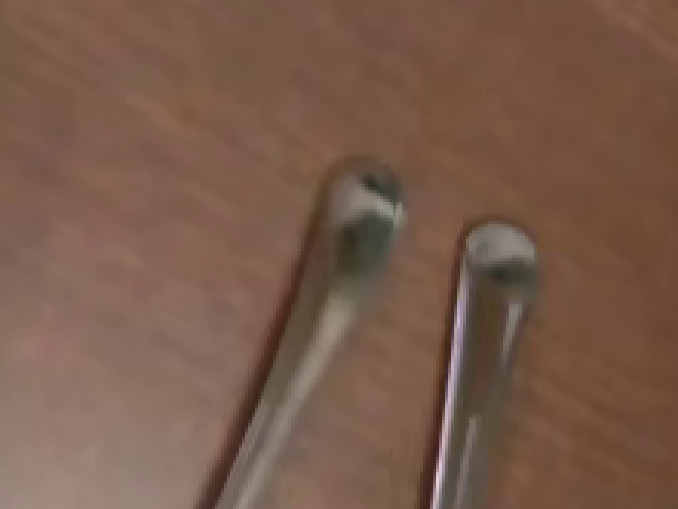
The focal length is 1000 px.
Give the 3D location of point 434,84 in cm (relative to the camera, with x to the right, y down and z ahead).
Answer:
(2.1, -4.1, 25.1)

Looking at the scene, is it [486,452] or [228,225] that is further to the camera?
[486,452]

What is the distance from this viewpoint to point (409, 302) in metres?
0.257

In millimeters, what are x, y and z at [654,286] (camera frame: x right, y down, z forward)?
(77, 8, 280)

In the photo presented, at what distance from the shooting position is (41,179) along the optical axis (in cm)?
22.0

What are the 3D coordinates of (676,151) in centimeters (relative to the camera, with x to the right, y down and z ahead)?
(8.1, -2.6, 27.7)

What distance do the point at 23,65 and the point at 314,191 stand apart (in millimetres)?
75

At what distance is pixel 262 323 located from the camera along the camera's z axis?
0.244 m

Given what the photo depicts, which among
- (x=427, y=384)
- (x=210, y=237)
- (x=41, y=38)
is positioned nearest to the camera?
(x=41, y=38)

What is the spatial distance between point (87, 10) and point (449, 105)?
90 mm

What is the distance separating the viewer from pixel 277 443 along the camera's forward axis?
0.249m

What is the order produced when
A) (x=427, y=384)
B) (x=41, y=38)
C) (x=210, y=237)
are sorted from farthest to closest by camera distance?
(x=427, y=384) → (x=210, y=237) → (x=41, y=38)

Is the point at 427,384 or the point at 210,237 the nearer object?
the point at 210,237

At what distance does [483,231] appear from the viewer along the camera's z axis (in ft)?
0.856

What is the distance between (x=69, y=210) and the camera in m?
0.223

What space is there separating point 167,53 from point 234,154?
0.093 feet

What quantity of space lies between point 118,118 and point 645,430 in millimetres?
161

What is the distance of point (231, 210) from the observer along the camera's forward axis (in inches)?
9.34

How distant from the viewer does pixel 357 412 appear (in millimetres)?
256

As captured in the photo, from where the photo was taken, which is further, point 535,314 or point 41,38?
point 535,314

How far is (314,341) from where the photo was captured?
0.249 meters

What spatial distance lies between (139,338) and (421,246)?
0.239ft

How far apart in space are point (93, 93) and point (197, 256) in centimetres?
4.5
